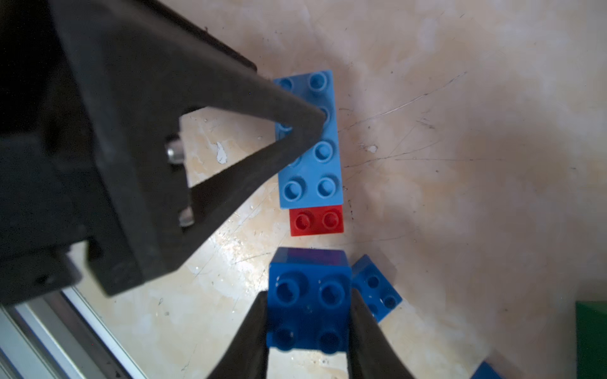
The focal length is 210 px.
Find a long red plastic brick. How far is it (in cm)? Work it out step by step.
Position in the image: (319, 220)
Opposite edges: (290, 222), (342, 218)
Apparent span = √((342 - 290)² + (222 - 218)²) = 52 px
Actual span ≈ 3.1 cm
Distance = focal length · actual span / apparent span = 210 · 3.1 / 52 = 12.5 cm
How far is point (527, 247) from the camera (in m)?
0.16
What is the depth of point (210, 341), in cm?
16.5
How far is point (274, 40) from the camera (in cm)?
16.9
